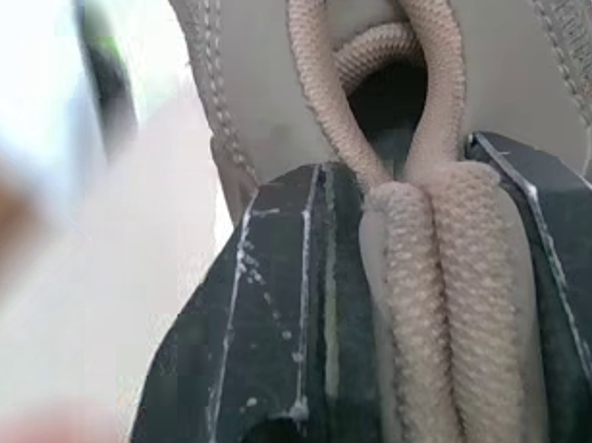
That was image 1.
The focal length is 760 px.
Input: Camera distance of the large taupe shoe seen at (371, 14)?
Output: I'd say 10.2 centimeters.
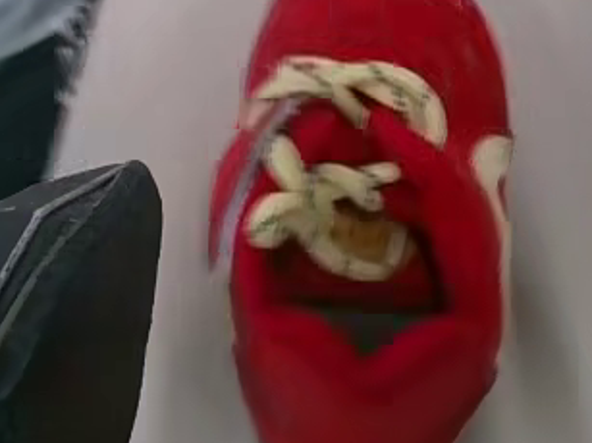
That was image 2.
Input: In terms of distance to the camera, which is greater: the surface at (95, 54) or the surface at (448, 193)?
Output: I think the surface at (95, 54).
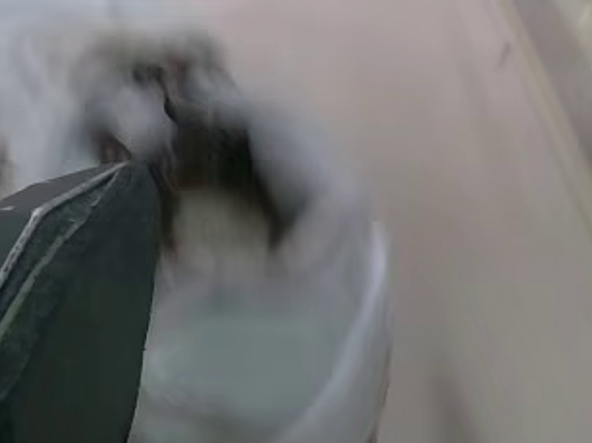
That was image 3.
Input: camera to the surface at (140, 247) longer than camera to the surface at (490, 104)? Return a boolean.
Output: False
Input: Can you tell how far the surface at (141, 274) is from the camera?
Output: The depth is 9.5 centimeters.
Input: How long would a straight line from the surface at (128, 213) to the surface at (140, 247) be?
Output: Close to 0.6 centimeters.
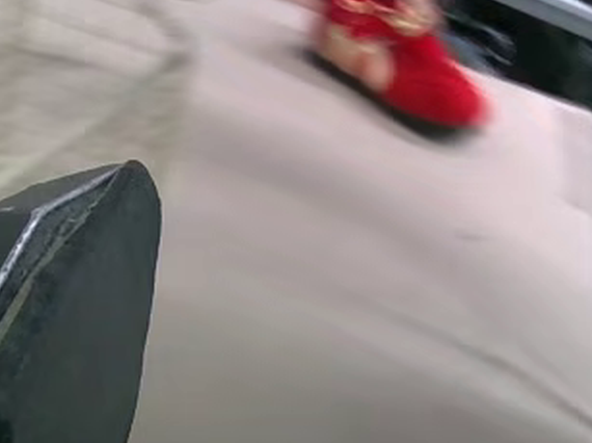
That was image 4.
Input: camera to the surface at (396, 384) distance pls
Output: Somewhere near 30.9 centimeters.
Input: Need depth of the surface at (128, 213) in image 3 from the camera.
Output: Depth: 8.9 centimeters.
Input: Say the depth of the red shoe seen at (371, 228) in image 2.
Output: Estimated at 14.5 centimeters.
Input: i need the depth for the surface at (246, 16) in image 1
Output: The surface at (246, 16) in image 1 sits about 10.0 centimeters away.
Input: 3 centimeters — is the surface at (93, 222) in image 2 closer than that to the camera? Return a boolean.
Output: False
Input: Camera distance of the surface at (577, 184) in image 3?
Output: 24.4 centimeters, roughly.
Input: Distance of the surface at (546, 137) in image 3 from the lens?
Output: Depth: 25.7 centimeters.
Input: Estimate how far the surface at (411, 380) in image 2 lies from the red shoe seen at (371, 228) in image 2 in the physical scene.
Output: Around 2.9 centimeters, point to point.
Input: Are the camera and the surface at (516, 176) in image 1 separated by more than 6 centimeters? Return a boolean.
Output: True
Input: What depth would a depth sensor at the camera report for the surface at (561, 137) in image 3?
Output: About 25.8 centimeters.
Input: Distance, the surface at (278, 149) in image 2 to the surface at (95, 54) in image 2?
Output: My estimate is 10.7 centimeters.
